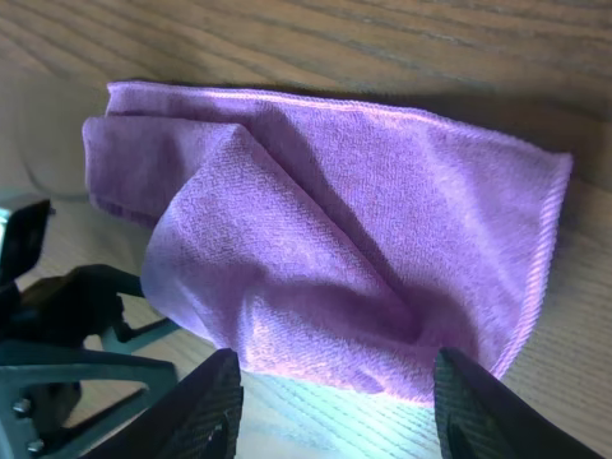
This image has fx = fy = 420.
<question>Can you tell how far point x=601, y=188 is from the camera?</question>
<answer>Approximately 6 inches</answer>
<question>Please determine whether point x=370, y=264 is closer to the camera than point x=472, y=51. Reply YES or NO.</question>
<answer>NO</answer>
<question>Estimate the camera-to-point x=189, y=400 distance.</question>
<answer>Approximately 3 inches</answer>
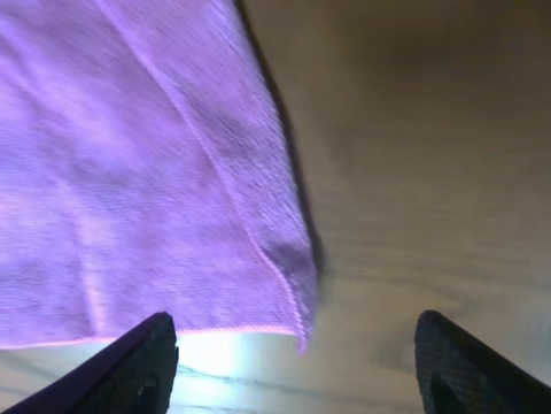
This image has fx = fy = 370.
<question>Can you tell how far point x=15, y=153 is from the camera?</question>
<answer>Approximately 8 inches</answer>
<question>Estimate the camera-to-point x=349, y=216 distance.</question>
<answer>Approximately 8 inches</answer>
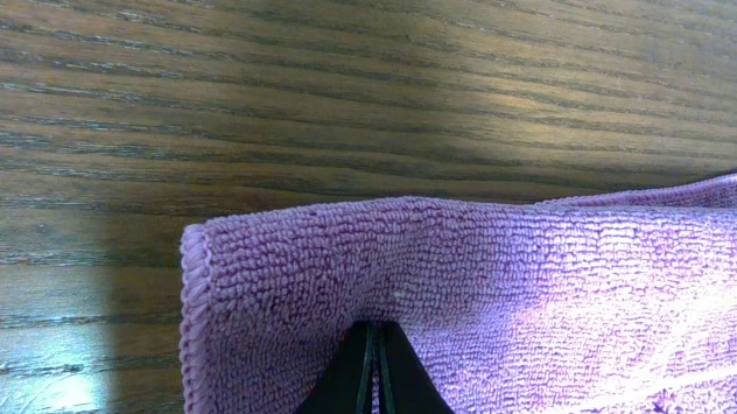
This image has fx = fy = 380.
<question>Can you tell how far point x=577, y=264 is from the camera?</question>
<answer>Approximately 4 inches</answer>
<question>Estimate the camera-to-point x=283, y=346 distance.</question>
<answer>Approximately 3 inches</answer>
